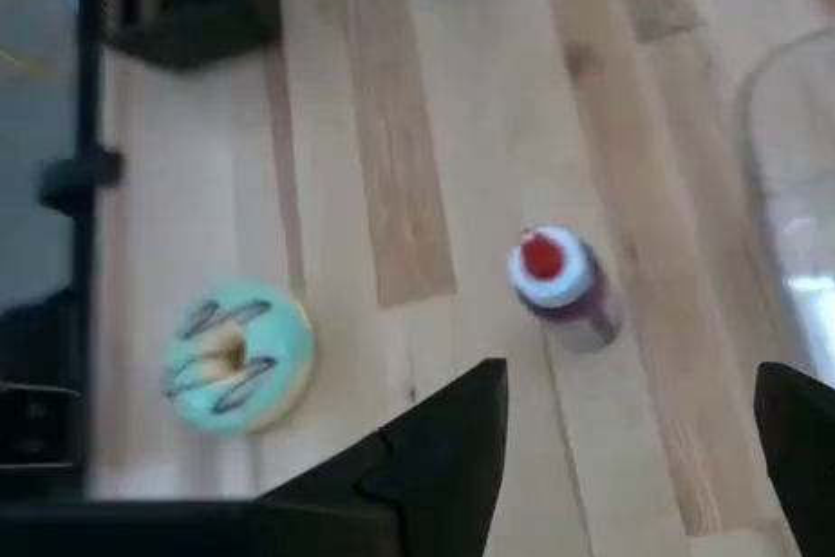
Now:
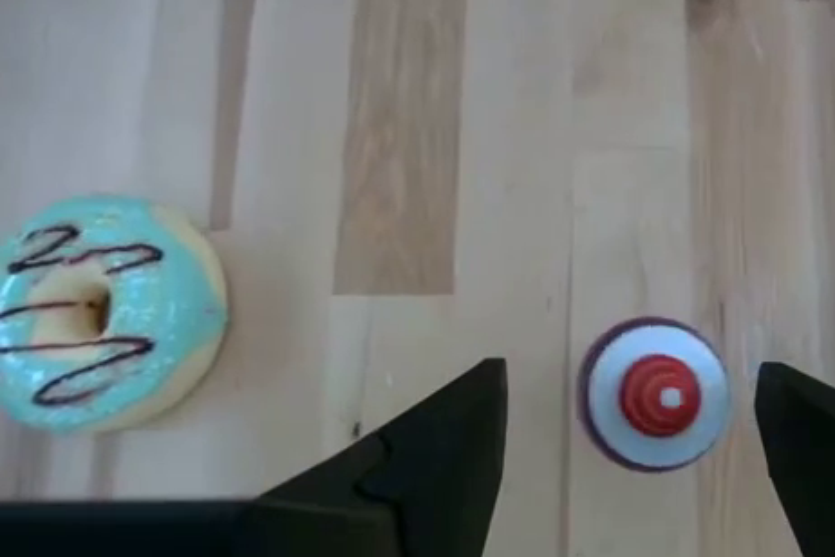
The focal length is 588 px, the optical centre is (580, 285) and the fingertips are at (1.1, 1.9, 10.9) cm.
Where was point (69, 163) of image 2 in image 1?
[196, 274]
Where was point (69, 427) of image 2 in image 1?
[233, 426]
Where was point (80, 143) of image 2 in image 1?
[201, 260]
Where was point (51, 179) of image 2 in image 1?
[192, 284]
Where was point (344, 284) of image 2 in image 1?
[385, 303]
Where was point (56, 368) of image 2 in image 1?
[221, 389]
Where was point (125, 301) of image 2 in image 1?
[253, 338]
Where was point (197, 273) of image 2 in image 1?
[292, 315]
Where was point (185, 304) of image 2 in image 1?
[289, 334]
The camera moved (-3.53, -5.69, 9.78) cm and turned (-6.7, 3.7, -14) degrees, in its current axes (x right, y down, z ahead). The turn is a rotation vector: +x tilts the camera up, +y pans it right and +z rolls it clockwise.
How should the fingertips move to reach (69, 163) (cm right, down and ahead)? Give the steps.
Same point in image 1: (196, 274)
Lens distortion: small
Corrected for the turn = (196, 274) rotated by (6.7, -3.7, 14) degrees = (156, 99)
Parallax in x = 156 − 69 = 87 px
Pixels from centre = 156 − 580 = -424 px
Depth = (focal length × move right − pixels from centre × move ahead) ÷ parallax = (588 × (-3.53) − (-424) × 9.78) ÷ 87 = (-2075.64 − (-4146.72)) ÷ 87 = 2071.08 ÷ 87 = 23.8 cm
Right of the camera ≈ -20.9 cm
Down from the camera ≈ -5.0 cm
From the fingertips = (right, down, depth) − fingertips = (-20.9, -5.0, 23.8) − (1.1, 1.9, 10.9) = (-22.0, -6.9, 12.9) cm
Between the fingers? no
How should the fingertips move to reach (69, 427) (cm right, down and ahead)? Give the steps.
Same point in image 1: (233, 426)
Lens distortion: small
Corrected for the turn = (233, 426) rotated by (6.7, -3.7, 14) degrees = (168, 265)
Parallax in y = 265 − 427 = -162 px
Pixels from centre = 265 − 285 = -20 px
Depth = (focal length × move down − pixels from centre × move ahead) ÷ parallax = (588 × (-5.69) − (-20) × 9.78) ÷ (-162) = (-3345.72 − (-195.6)) ÷ (-162) = -3150.12 ÷ (-162) = 19.4 cm
Right of the camera ≈ -17.1 cm
Down from the camera ≈ 4.7 cm
From the fingertips = (right, down, depth) − fingertips = (-17.1, 4.7, 19.4) − (1.1, 1.9, 10.9) = (-18.2, 2.8, 8.5) cm
Between the fingers? no
